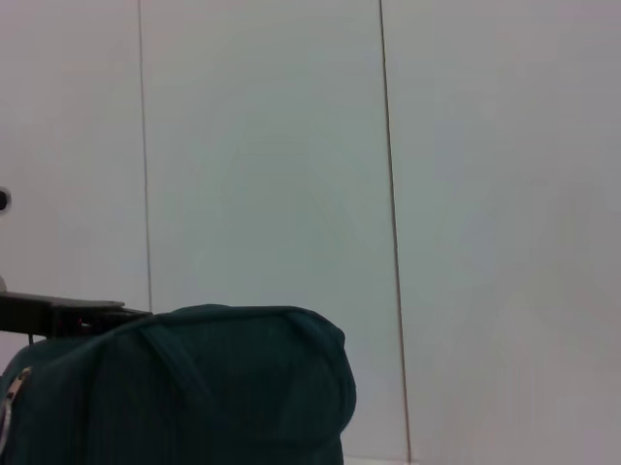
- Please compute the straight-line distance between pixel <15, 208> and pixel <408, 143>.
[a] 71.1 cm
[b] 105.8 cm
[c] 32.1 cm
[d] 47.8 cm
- [a] 71.1 cm
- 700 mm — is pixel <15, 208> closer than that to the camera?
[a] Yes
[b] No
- [b] No
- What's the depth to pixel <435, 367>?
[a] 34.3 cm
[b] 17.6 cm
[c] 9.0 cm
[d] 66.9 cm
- [d] 66.9 cm
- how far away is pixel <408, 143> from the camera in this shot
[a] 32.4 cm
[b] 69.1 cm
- [b] 69.1 cm
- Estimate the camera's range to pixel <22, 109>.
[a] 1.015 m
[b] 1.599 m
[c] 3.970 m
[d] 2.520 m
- [a] 1.015 m
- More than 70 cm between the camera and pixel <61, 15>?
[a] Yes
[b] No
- [a] Yes
